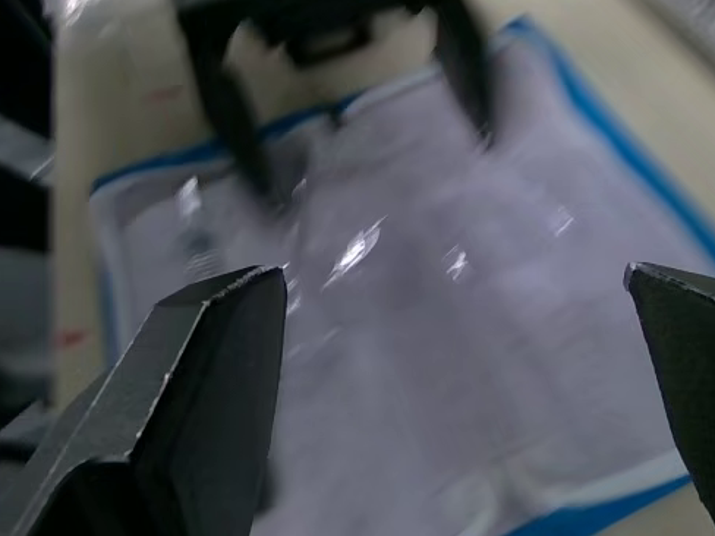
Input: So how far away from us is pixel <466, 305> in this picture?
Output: Roughly 173 millimeters.
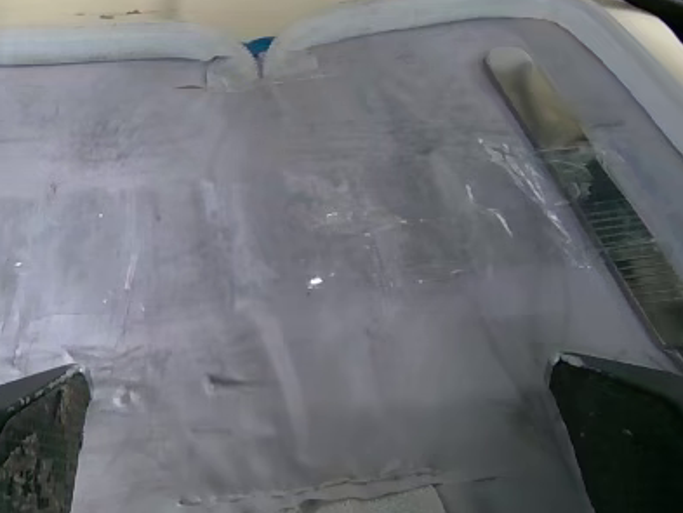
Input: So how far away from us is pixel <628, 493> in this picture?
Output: Roughly 82 millimeters.
